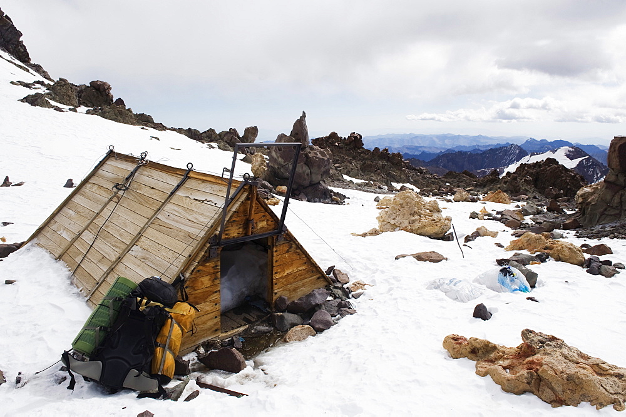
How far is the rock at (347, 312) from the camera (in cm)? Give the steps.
Edges: (338, 313), (356, 311)
True size ≈ 36.6 cm
Apparent size = √((356 − 338)² + (313 − 311)²) = 18 px
Focal length ≈ 330 px
Distance from the camera = focal length × true size / apparent size = 330 × 36.6 / 18 = 671.0 cm
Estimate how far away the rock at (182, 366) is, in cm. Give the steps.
Edges: (182, 357), (182, 376)
True size ≈ 26.9 cm
Apparent size = 376 − 357 = 19 px
Distance from the camera = focal length × true size / apparent size = 330 × 26.9 / 19 = 467.2 cm
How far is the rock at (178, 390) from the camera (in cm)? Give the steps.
Edges: (166, 392), (189, 380)
True size ≈ 32.7 cm
Apparent size = √((189 − 166)² + (392 − 380)²) = 26 px
Distance from the camera = focal length × true size / apparent size = 330 × 32.7 / 26 = 415.0 cm
